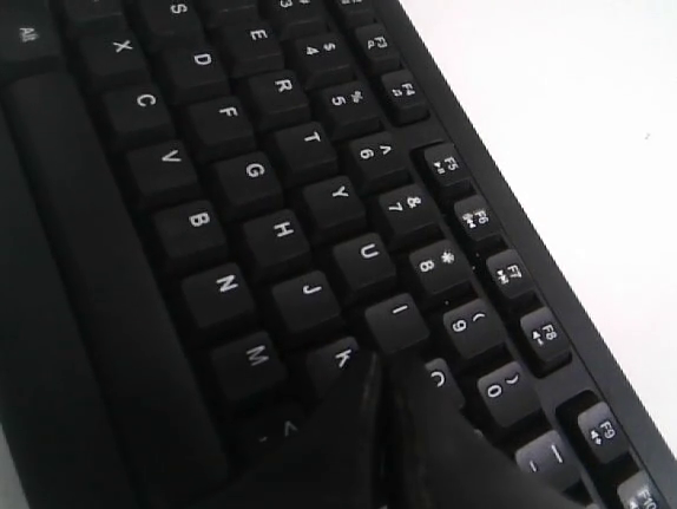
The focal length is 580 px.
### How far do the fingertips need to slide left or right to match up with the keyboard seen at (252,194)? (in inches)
Left 1.3 inches

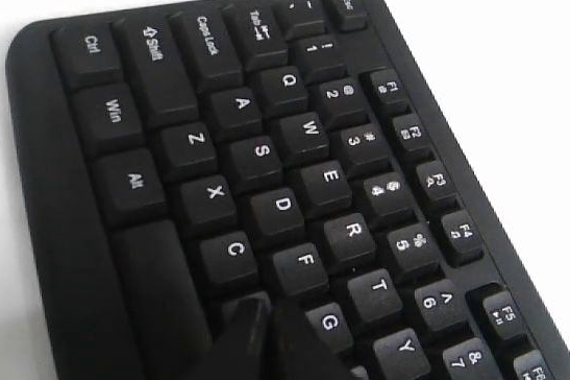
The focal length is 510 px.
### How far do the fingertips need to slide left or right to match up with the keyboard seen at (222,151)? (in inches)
Left 0.5 inches

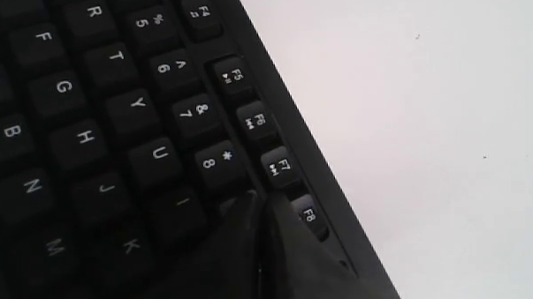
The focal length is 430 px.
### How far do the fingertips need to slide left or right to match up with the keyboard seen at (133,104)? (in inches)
Left 1.7 inches

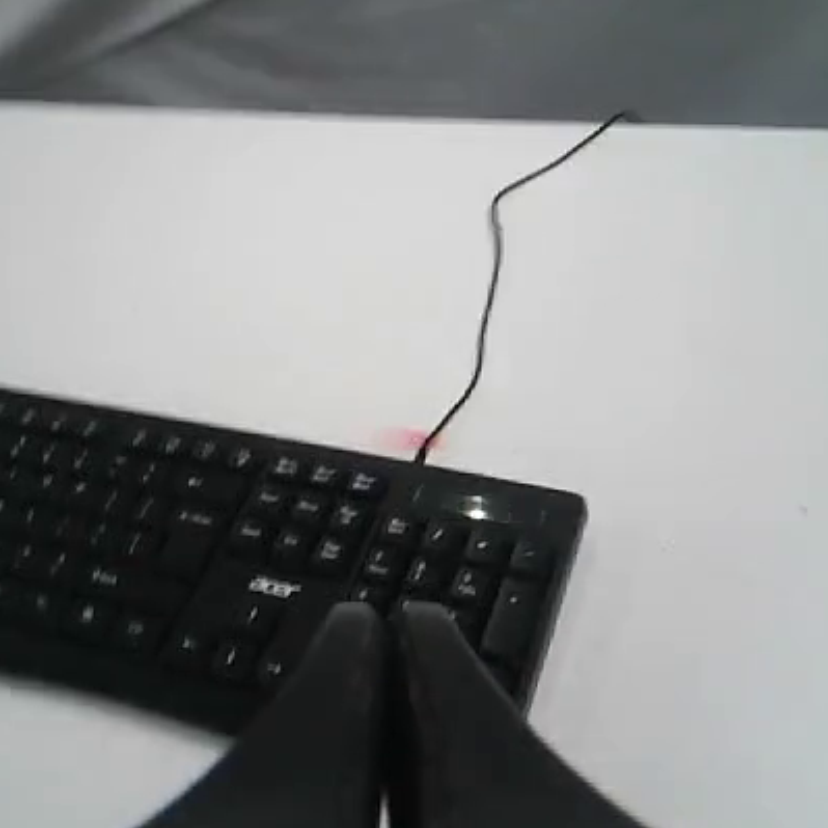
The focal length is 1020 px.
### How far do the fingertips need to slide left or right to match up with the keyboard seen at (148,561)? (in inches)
Left 3.8 inches

